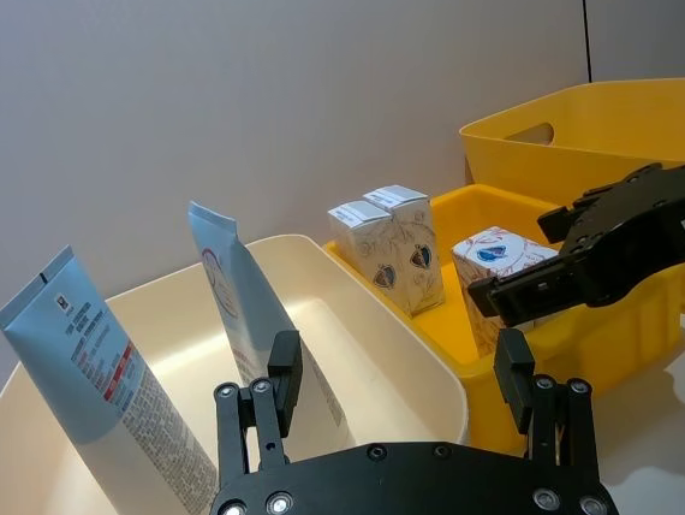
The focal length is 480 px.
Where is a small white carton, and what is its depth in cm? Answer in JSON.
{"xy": [406, 205], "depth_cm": 37.9}
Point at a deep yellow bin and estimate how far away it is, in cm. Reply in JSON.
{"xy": [599, 344], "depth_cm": 26.8}
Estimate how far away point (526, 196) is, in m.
0.418
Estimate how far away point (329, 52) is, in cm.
44.8
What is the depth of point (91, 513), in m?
0.305
